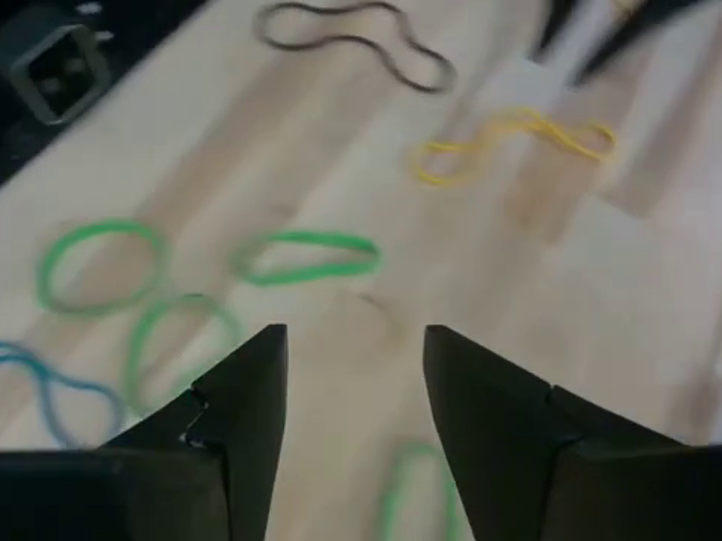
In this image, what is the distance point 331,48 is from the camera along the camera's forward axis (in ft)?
1.062

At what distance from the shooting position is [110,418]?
0.727ft

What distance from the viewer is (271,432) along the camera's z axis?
8.5cm

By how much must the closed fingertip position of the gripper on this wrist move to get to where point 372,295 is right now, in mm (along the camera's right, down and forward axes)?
(4, -5, 156)

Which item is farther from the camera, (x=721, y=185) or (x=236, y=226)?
(x=721, y=185)

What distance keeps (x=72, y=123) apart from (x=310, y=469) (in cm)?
23.5

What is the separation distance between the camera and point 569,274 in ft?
0.949

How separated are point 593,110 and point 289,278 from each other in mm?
236

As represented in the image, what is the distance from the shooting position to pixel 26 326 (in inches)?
9.04

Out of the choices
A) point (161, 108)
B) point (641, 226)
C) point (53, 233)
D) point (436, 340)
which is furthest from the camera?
point (641, 226)

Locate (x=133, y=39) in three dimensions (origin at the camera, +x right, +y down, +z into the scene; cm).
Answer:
(-14.5, -14.7, 29.8)

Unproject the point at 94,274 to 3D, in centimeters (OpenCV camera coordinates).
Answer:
(-13.9, 0.2, 24.4)

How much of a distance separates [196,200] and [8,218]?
0.100 metres

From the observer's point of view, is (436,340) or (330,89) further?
(330,89)

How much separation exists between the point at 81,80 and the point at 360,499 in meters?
0.264

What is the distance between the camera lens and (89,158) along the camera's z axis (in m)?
0.267

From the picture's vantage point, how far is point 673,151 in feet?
1.102

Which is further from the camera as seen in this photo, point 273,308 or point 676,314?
point 676,314

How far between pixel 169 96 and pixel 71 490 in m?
0.300

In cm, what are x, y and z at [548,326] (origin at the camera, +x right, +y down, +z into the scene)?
(10.1, 3.1, 27.5)

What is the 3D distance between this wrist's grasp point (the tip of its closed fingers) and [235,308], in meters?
0.156

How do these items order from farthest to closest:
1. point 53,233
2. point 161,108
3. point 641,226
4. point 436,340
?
point 641,226, point 161,108, point 53,233, point 436,340

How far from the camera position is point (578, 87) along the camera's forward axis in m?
0.344

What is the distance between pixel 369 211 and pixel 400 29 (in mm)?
145

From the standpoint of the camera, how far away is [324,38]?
32.6cm

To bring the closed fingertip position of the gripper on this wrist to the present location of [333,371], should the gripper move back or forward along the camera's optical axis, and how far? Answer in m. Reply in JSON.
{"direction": "forward", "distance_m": 0.137}

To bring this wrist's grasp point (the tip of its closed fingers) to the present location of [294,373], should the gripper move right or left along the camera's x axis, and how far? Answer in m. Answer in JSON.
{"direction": "left", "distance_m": 0.035}
